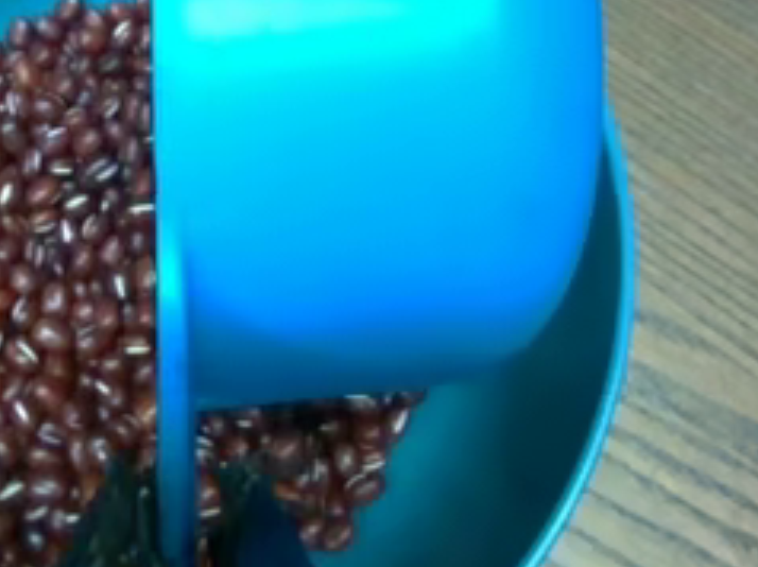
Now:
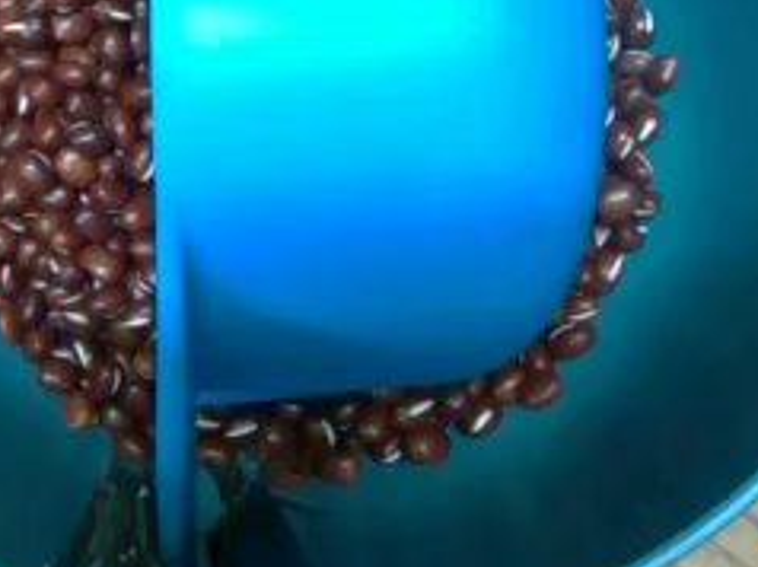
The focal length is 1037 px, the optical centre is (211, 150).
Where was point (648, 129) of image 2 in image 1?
hidden
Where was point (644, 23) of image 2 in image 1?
hidden
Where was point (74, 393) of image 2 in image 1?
out of view
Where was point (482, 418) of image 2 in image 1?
hidden
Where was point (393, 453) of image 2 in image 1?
out of view
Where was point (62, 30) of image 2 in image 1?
out of view
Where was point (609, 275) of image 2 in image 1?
[396, 428]
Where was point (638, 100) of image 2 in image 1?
hidden
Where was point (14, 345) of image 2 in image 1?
out of view
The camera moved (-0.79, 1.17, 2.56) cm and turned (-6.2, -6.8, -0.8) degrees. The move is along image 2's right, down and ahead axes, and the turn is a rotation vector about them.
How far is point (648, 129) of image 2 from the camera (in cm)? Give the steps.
In image 1: hidden, so can't triangulate
Depth by eye: about 17.8 cm
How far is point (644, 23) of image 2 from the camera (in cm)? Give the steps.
In image 1: hidden, so can't triangulate
Depth by eye: about 18.3 cm
